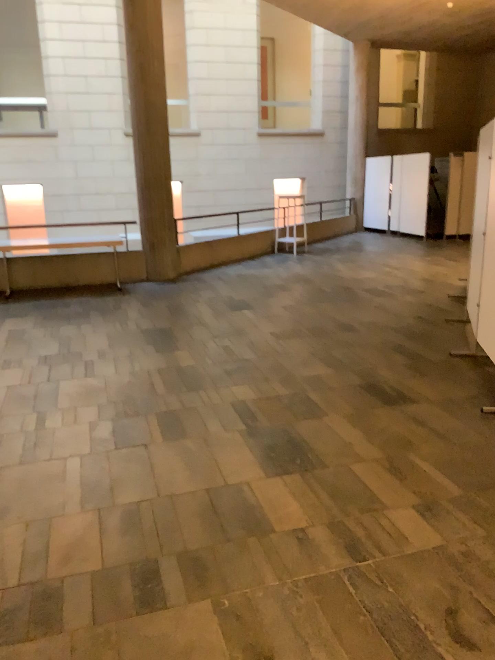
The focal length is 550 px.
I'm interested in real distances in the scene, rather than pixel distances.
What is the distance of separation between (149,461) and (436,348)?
113 inches

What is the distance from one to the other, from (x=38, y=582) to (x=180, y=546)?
0.57 meters

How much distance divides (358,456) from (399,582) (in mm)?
985

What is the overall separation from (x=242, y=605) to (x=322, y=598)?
0.30 meters

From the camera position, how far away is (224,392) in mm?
4027

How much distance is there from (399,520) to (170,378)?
226 centimetres

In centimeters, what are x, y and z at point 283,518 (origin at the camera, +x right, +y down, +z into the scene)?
(17, 90, 255)

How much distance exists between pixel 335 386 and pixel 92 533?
84.3 inches

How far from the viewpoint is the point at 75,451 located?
3219 mm

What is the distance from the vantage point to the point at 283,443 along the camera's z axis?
3.26 metres

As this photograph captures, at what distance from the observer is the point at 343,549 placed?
2318mm

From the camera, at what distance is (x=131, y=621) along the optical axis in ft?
6.48

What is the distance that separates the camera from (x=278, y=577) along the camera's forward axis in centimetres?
216

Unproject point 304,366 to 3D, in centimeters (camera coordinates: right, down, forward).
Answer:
(47, 35, 449)

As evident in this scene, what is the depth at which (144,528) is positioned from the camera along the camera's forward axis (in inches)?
98.2

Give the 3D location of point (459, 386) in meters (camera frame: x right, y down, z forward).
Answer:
(1.55, 0.47, 4.03)

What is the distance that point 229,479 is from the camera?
2.89m

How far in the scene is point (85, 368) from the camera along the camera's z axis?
179 inches
